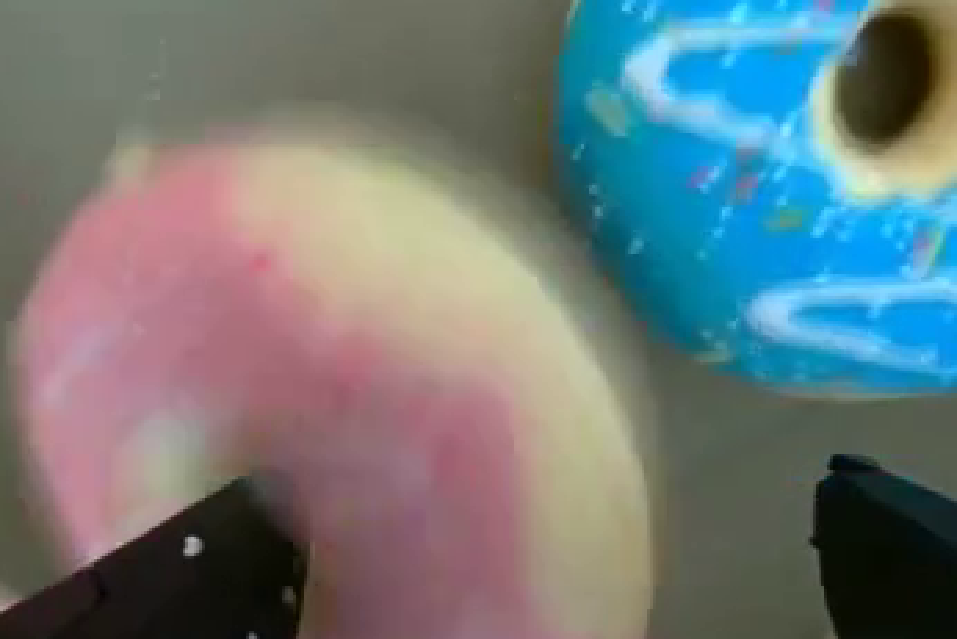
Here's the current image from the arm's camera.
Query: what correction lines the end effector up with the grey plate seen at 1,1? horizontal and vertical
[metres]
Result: left: 0.069m, up: 0.056m
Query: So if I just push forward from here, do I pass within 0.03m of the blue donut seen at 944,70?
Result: no
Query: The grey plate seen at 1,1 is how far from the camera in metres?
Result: 0.110m
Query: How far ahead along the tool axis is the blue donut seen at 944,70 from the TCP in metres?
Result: 0.017m
